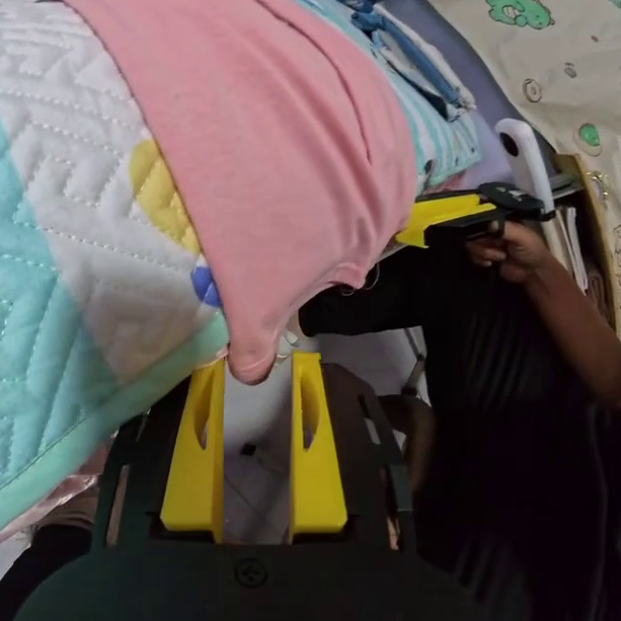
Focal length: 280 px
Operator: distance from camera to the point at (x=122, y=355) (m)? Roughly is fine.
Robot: 0.11 m
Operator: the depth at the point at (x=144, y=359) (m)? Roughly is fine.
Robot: 0.12 m
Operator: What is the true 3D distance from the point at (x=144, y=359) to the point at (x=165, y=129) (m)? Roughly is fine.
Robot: 0.11 m
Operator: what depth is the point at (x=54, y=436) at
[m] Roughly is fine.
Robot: 0.08 m
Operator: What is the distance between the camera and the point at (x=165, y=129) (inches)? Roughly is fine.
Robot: 4 in
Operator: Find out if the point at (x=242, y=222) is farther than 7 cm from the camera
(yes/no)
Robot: Yes
